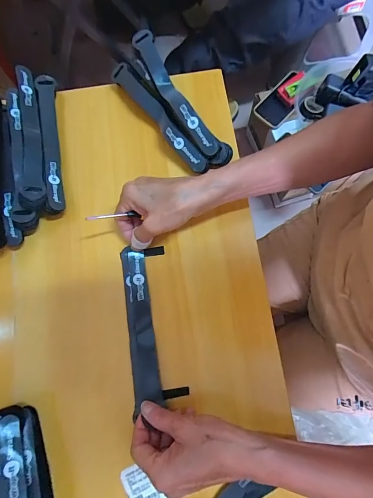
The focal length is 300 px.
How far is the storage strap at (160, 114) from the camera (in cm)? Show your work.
Endpoints: (117, 66), (207, 170)
True size ~ 17.5 cm
Apparent size = sqrt((207 - 117)**2 + (170 - 66)**2) = 138 px
Distance = focal length * true size / apparent size = 300 * 17.5 / 138 = 38.0 cm
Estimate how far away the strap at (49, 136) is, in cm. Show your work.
Endpoints: (45, 75), (55, 215)
True size ~ 18.3 cm
Apparent size = sqrt((55 - 45)**2 + (215 - 75)**2) = 140 px
Distance = focal length * true size / apparent size = 300 * 18.3 / 140 = 39.2 cm
